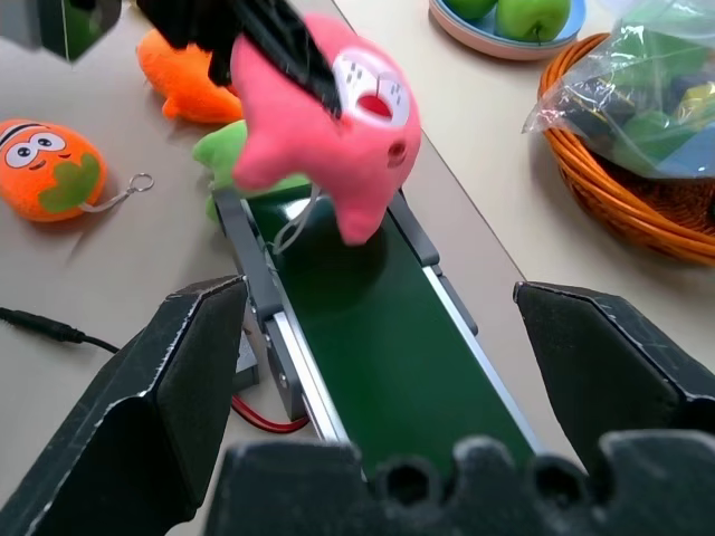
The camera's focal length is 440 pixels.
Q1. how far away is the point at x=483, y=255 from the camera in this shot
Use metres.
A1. About 0.350 m.

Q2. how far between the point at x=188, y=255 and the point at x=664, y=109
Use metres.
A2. About 0.359 m.

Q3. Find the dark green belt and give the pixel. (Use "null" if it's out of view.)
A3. x=385, y=335

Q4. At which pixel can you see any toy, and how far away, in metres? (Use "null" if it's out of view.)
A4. x=324, y=117, 0.188 m

